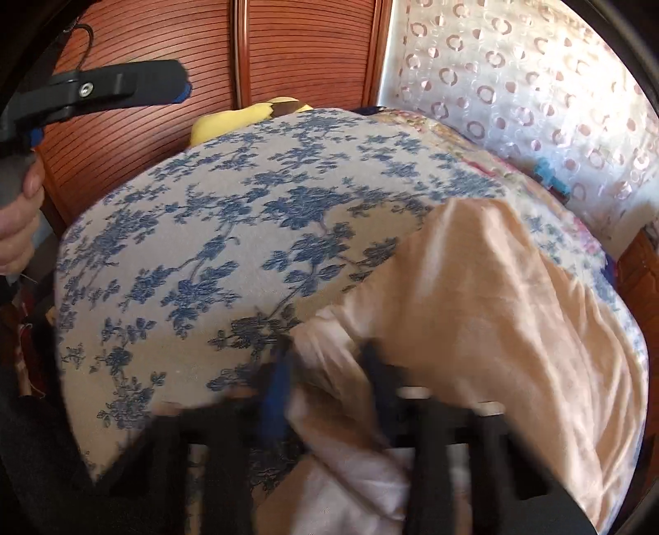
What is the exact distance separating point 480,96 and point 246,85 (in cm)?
166.8

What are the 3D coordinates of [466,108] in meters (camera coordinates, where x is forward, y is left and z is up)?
(1.410, -1.032, 1.326)

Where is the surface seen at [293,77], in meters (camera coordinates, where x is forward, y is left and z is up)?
(0.734, 0.117, 0.772)

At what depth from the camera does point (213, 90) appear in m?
0.56

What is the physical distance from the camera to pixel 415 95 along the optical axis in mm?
1612

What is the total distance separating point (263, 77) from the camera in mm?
653

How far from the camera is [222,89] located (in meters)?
0.57

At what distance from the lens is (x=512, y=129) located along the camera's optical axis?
4.122 ft

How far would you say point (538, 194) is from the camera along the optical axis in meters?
0.91

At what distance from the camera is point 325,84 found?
85.3 centimetres

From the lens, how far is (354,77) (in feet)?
3.00

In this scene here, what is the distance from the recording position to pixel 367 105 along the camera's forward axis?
3.633 ft

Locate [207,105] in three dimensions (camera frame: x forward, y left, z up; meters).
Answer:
(0.578, 0.345, 0.535)
